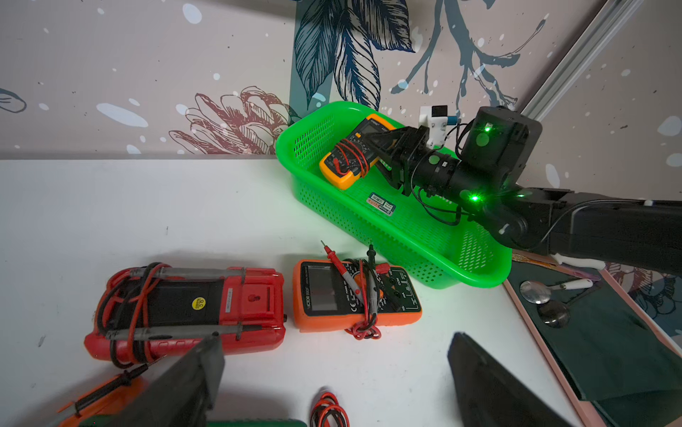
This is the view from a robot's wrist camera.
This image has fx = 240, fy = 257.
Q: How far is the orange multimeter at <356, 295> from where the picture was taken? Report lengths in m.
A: 0.291 m
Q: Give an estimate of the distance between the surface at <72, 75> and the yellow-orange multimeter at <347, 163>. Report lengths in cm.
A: 42.4 cm
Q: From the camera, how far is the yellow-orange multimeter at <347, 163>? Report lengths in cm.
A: 39.7 cm
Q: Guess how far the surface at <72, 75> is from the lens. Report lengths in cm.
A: 35.2 cm
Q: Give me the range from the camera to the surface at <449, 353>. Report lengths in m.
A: 0.097 m
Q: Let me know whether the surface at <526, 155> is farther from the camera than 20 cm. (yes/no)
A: yes
